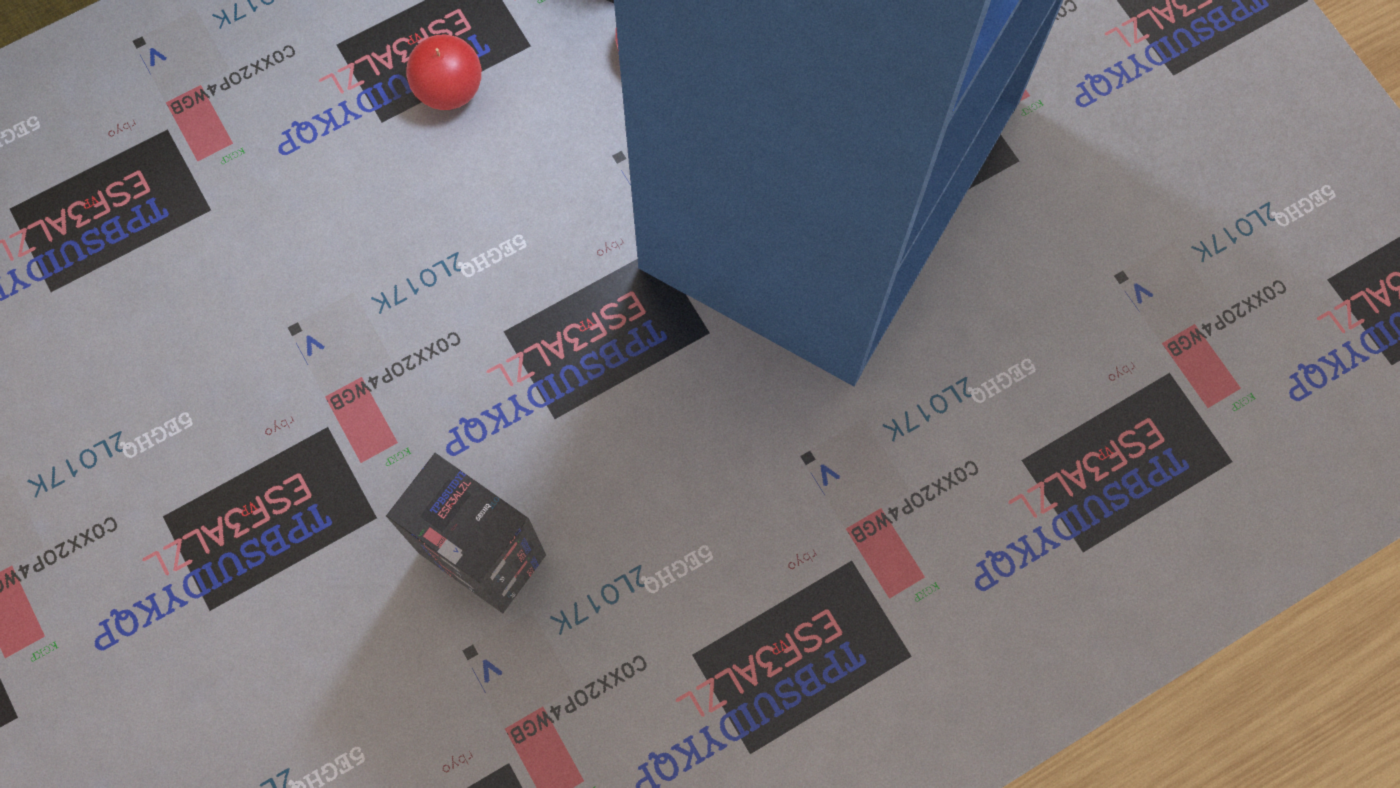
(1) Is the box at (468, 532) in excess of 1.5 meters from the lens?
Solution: No.
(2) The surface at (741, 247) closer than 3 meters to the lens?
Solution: Yes.
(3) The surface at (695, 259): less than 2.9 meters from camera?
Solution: Yes.
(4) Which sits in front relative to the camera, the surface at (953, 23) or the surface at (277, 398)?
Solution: The surface at (953, 23).
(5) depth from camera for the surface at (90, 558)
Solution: 1.32 meters.
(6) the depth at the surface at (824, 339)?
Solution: 1.30 meters.
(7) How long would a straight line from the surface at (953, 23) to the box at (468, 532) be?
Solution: 0.57 meters.
